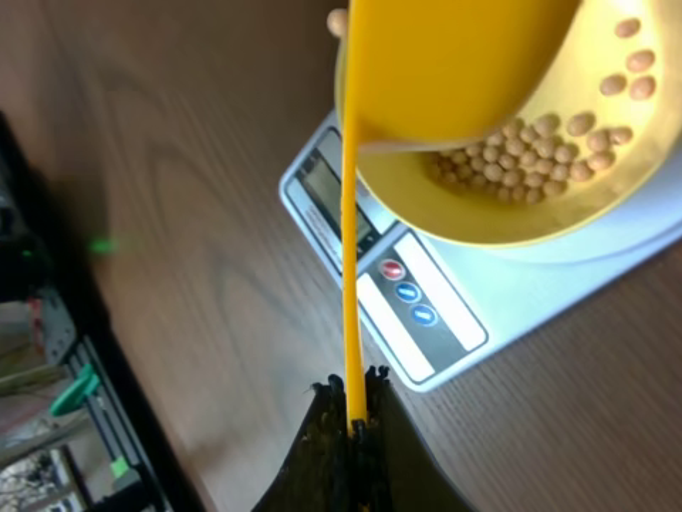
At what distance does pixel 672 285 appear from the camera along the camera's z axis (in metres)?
0.195

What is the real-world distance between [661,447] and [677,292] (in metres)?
0.070

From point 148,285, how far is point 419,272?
0.857ft

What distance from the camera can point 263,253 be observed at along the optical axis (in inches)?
12.62

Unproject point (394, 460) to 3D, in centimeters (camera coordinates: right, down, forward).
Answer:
(0.7, 2.8, 6.3)

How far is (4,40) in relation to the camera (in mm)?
495

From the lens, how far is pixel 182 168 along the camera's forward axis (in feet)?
1.176

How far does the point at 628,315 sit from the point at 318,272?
0.560 ft

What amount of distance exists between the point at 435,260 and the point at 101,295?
1.140 ft

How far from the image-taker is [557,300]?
200 millimetres

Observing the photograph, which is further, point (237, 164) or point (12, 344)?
point (12, 344)

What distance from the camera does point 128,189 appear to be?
1.310 ft

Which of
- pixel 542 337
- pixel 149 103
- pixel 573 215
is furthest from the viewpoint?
pixel 149 103

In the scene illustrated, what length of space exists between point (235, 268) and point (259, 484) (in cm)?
16.4

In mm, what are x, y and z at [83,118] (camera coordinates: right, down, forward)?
(-241, -128, 427)

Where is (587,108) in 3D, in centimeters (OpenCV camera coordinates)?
(9.2, -5.5, 17.0)

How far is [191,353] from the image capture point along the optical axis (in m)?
0.374

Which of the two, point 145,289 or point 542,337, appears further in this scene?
point 145,289

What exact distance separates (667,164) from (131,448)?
1.421 feet

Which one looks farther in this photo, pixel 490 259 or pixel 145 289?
pixel 145 289

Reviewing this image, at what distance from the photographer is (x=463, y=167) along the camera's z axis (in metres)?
0.194

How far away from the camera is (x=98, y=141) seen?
416 millimetres

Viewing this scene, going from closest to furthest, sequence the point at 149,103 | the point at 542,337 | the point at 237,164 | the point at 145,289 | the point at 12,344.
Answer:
the point at 542,337 < the point at 237,164 < the point at 149,103 < the point at 145,289 < the point at 12,344
